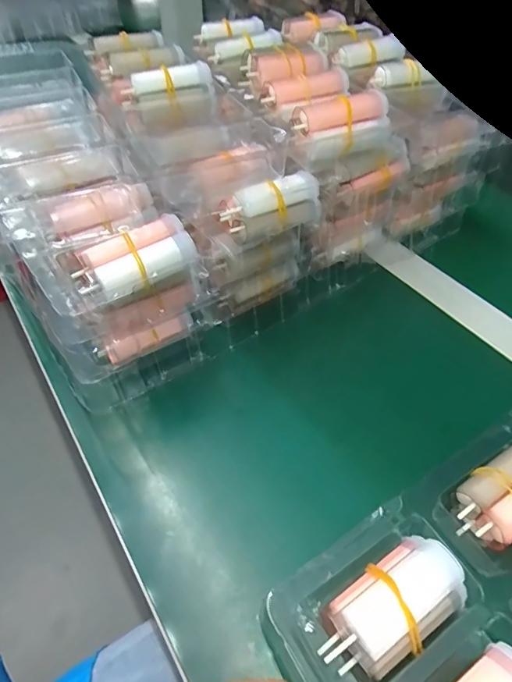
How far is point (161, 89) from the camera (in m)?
0.328
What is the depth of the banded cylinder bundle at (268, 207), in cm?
29.8
